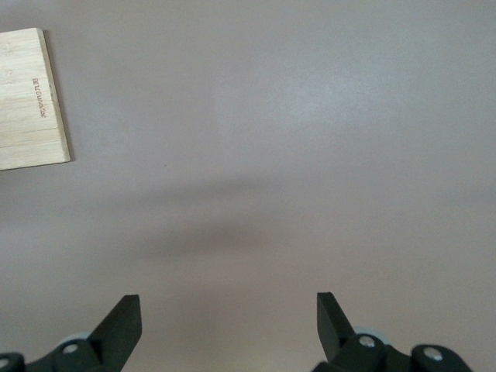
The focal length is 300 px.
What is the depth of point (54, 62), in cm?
54.5
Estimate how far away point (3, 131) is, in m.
0.556
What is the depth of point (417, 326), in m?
0.579
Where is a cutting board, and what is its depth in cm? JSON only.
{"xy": [33, 139], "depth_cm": 55.6}
